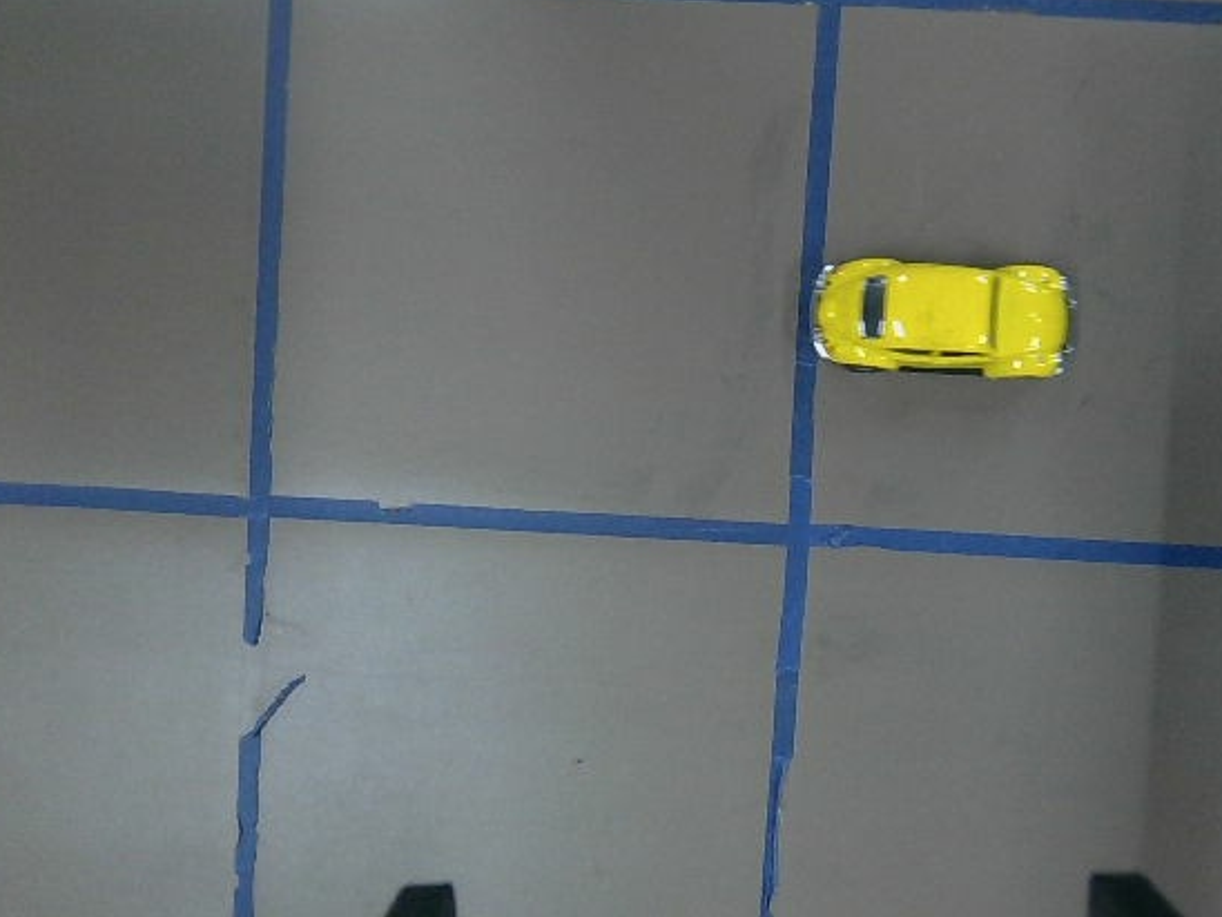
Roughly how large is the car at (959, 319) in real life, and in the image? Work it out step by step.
Actual span ≈ 11.1 cm
Edges: (812, 313), (1070, 324)
Span in the image = √((1070 − 812)² + (324 − 313)²) = 258 px
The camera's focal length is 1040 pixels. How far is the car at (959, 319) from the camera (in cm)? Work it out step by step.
Depth = focal length × actual span / span in the image = 1040 × 11.1 / 258 = 44.7 cm
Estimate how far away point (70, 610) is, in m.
0.479
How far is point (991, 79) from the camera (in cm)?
45.7
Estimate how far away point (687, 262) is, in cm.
46.4
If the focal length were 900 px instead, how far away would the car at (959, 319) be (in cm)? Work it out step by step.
Depth = focal length × actual span / span in the image = 900 × 11.1 / 258 = 38.7 cm
